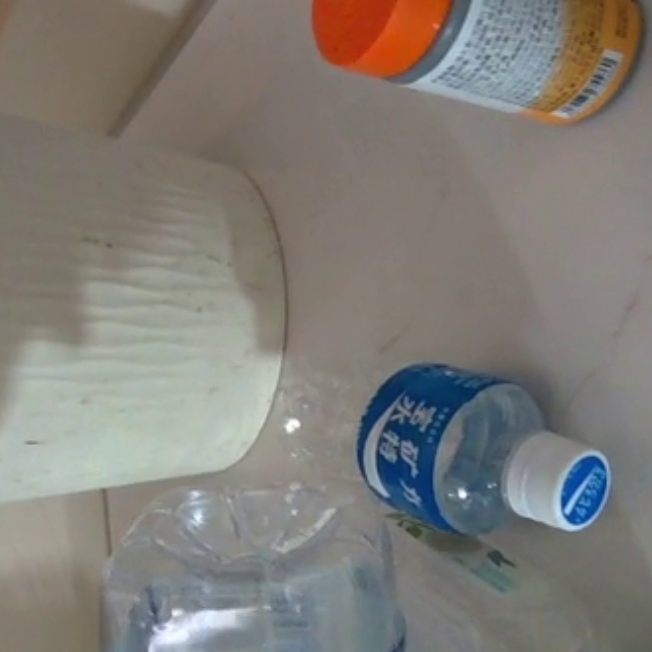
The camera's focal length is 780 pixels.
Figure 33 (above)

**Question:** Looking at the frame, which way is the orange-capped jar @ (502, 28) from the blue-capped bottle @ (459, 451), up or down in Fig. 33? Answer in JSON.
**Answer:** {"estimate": "up"}

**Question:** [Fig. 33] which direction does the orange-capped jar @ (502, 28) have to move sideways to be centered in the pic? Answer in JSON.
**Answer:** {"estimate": "left"}

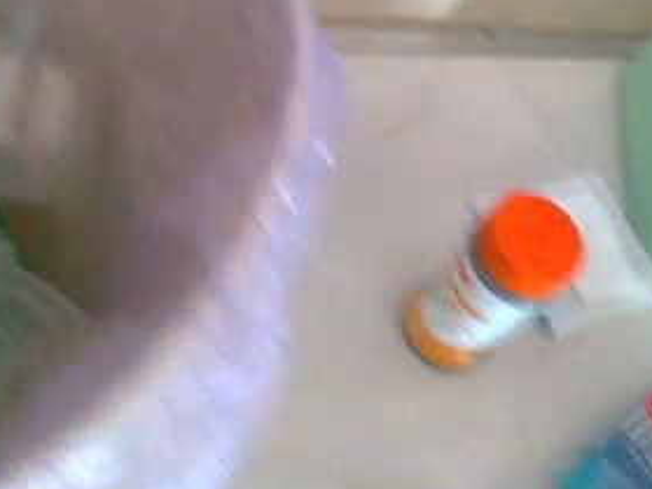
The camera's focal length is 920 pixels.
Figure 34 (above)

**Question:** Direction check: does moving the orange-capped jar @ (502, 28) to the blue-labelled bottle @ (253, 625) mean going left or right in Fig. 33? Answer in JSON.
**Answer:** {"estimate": "left"}

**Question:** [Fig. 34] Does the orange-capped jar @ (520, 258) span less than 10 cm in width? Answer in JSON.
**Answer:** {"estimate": true}

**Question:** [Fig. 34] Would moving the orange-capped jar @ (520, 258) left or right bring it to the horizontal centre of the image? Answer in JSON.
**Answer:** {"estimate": "left"}

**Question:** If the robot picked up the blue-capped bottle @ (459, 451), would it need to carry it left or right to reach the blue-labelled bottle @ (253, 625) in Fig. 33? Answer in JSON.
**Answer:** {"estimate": "left"}

